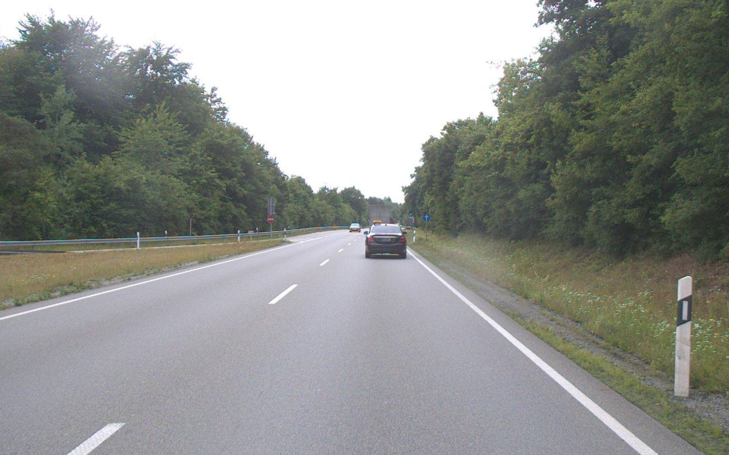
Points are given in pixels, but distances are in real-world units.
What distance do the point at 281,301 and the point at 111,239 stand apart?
42.6 metres

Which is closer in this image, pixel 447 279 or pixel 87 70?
pixel 447 279

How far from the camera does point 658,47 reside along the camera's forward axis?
15.5 meters

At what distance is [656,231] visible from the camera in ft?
58.8

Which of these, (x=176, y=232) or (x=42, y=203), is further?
(x=176, y=232)

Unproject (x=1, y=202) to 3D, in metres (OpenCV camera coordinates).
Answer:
(-25.18, -1.66, 49.50)

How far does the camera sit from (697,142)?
1467 centimetres

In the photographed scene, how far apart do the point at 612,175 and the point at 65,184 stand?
44663 mm

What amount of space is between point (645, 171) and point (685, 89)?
13.6ft

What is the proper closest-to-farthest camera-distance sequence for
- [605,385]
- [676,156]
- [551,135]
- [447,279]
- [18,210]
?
1. [605,385]
2. [676,156]
3. [447,279]
4. [551,135]
5. [18,210]

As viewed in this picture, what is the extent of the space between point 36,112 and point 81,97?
6446mm

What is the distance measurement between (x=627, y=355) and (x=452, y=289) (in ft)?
26.6

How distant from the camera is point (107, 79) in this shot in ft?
248

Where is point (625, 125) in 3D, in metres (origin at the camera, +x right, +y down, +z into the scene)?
(7.08, -2.65, 18.65)

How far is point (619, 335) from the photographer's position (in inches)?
364

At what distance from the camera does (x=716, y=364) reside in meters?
7.01

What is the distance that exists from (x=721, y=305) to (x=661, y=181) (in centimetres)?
614

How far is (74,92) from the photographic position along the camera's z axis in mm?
64376

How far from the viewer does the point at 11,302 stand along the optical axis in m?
13.8

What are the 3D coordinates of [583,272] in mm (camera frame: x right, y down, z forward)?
(6683, 1296, 21085)

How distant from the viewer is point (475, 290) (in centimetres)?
1645

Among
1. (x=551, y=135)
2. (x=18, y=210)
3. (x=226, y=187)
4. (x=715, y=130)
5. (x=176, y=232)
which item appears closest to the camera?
(x=715, y=130)

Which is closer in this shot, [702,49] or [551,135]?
[702,49]
